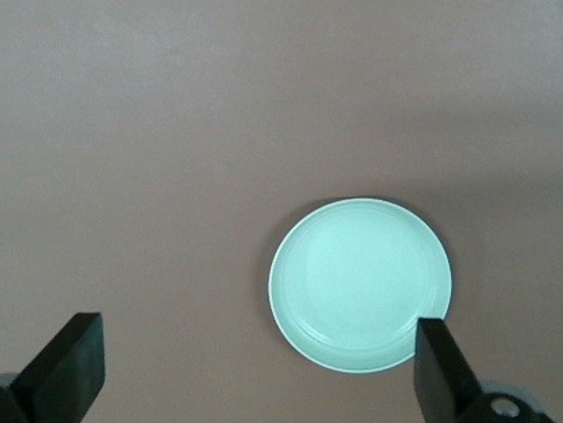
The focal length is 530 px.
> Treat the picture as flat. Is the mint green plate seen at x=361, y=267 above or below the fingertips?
above
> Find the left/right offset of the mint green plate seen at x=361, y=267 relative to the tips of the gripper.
8.5 cm right
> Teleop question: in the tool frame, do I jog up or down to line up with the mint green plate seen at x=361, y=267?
down
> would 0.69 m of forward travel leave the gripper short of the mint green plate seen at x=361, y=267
no
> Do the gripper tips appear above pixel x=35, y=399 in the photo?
yes
